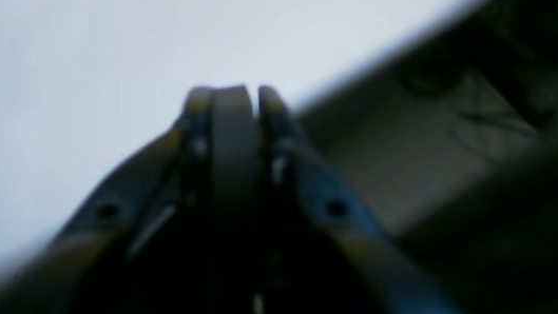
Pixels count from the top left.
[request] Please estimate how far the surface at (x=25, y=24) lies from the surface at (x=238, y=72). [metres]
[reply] The surface at (x=25, y=24) and the surface at (x=238, y=72) are 0.075 metres apart.
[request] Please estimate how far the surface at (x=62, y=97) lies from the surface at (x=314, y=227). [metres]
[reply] The surface at (x=62, y=97) and the surface at (x=314, y=227) are 0.125 metres apart.
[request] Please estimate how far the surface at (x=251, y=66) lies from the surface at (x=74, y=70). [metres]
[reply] The surface at (x=251, y=66) and the surface at (x=74, y=70) are 0.060 metres apart.
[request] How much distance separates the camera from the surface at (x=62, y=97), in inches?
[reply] The surface at (x=62, y=97) has a depth from the camera of 7.0 inches.
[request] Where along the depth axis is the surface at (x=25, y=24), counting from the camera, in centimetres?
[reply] The surface at (x=25, y=24) lies at roughly 18.7 centimetres from the camera.
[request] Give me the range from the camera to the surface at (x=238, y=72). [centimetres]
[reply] From the viewpoint of this photo, the surface at (x=238, y=72) is 19.8 centimetres away.
